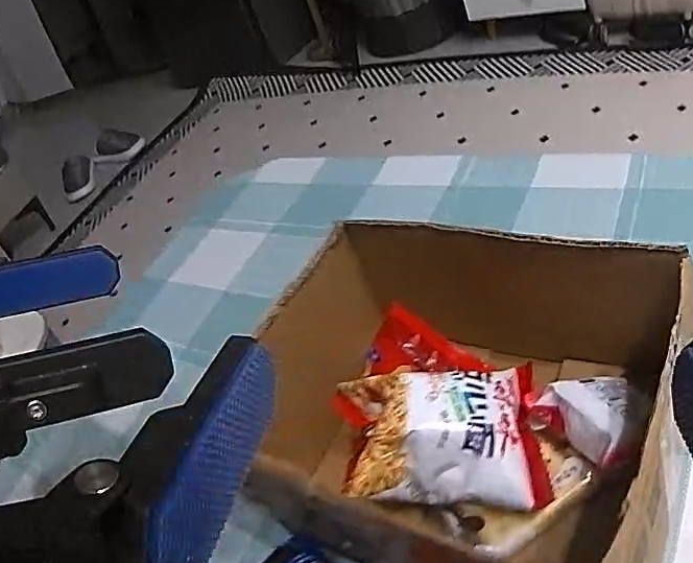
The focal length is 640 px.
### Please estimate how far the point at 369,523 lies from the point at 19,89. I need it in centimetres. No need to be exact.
about 348 cm

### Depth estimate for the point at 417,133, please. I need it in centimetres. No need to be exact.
about 149 cm

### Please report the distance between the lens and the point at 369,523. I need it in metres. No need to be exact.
about 0.23 m

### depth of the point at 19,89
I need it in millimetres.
about 3017 mm

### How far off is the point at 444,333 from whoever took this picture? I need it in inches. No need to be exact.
about 15 in

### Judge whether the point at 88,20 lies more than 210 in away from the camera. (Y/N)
N

